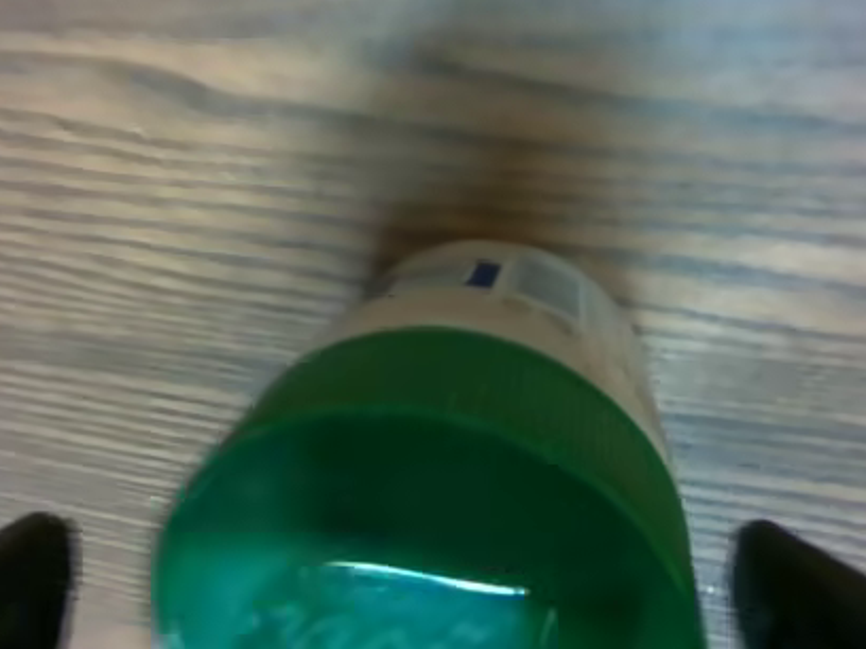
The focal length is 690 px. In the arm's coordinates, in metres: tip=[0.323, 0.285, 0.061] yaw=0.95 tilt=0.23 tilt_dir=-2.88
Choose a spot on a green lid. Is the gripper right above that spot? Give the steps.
Green lid: pixel (425, 533)
Where the gripper would land: (414, 552)
Offset right in the picture ≈ 0.005 m
Offset up in the picture ≈ 0.017 m
Picture right, in the arm's axes = (cos(yaw), sin(yaw)) = (cos(0.95), sin(0.95)) = (0.582, 0.813)
Picture up, in the arm's axes = (-sin(yaw), cos(yaw)) = (-0.813, 0.582)
Move = offset right * picture right + offset up * picture up = 0.005 * (0.582, 0.813) + 0.017 * (-0.813, 0.582) = (-0.011, 0.014) m
Target = tip + move = (0.323, 0.285) + (-0.011, 0.014) = (0.312, 0.299) m
Distance to move = sqrt((-0.011)^2 + 0.014^2) = 0.018 m
Lined up (within 0.02 m)? 0.018 < 0.02, so yes
